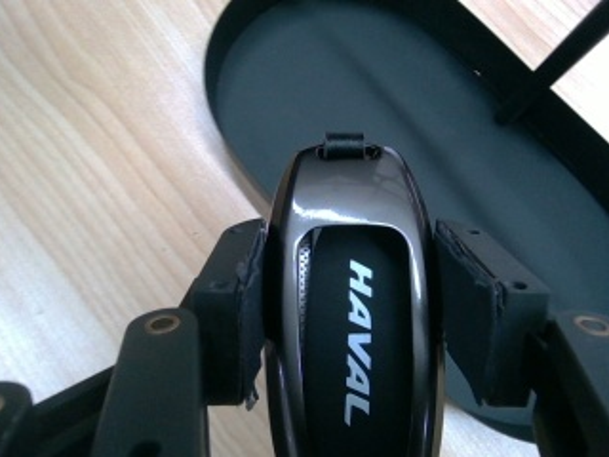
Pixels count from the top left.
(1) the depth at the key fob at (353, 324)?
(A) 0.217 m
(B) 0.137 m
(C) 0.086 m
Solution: C
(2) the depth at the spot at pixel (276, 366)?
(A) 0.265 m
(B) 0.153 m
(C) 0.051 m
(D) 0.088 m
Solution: D
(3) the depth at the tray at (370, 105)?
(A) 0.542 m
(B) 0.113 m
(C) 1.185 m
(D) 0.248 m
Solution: D
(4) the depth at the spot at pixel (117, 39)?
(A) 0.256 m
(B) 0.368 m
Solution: A
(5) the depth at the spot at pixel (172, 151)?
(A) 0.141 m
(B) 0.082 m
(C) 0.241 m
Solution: C
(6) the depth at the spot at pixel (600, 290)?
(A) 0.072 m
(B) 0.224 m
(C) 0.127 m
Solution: B
